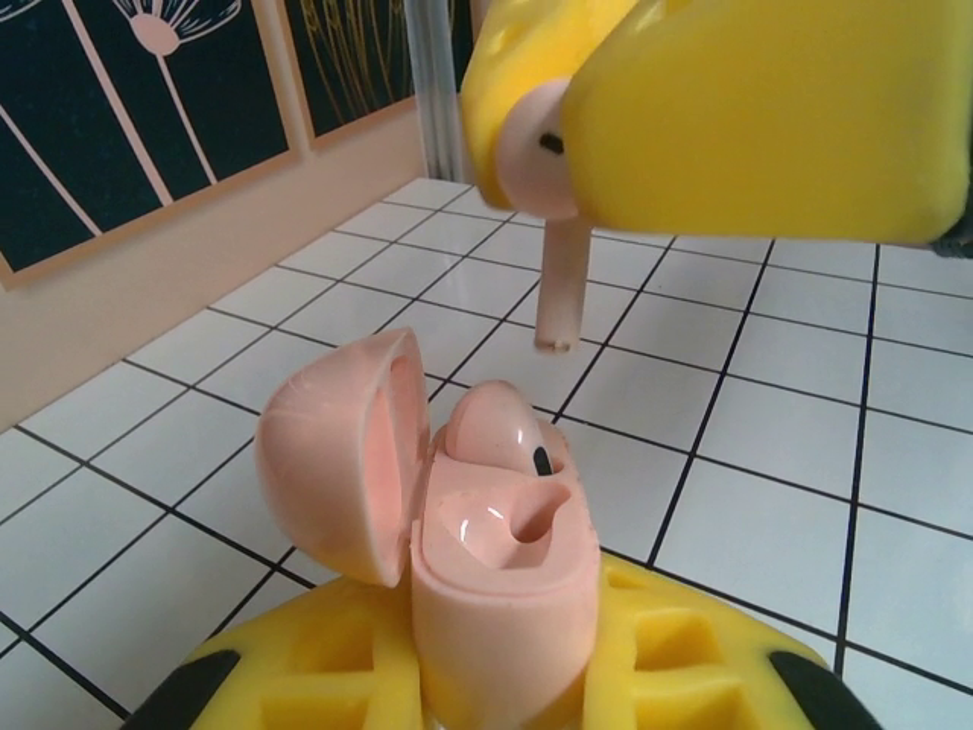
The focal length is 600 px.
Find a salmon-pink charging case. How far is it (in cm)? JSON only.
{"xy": [494, 571], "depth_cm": 6.0}
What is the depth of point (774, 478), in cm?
39.4
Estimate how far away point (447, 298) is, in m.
0.607
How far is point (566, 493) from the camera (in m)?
0.075
